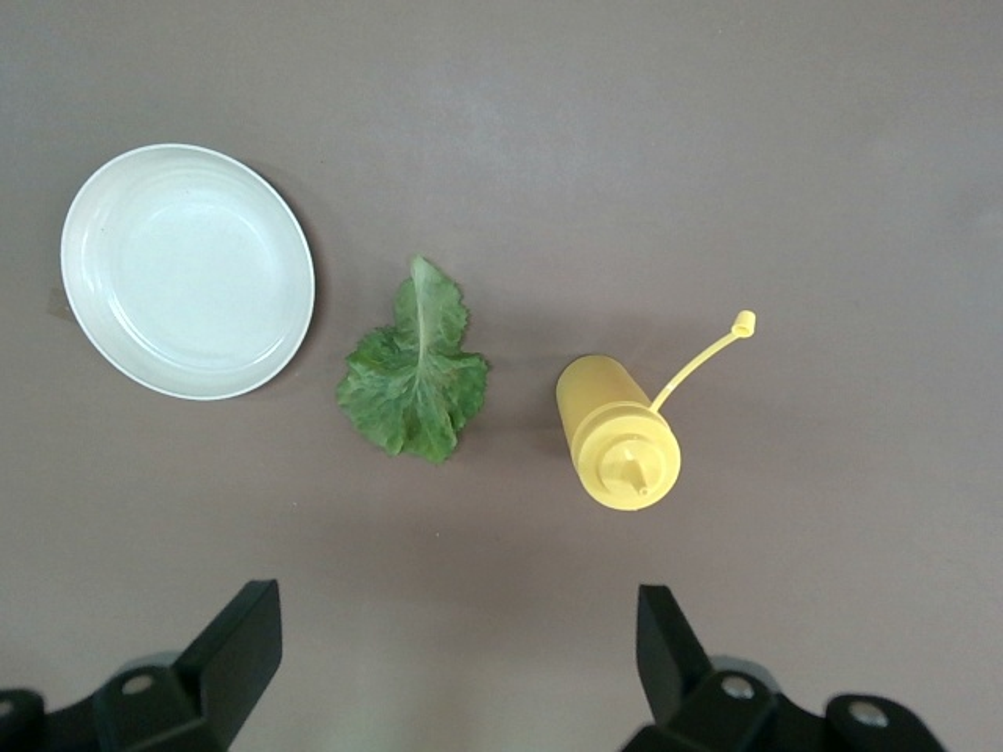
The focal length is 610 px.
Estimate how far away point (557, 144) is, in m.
0.467
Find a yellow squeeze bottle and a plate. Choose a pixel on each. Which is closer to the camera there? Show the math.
Yellow squeeze bottle: at (624, 447), depth ~ 34.8 cm
Plate: at (190, 267), depth ~ 48.9 cm
Compare the depths: 34.8 < 48.9
Answer: yellow squeeze bottle
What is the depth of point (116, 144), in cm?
47.0
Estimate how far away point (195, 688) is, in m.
0.112
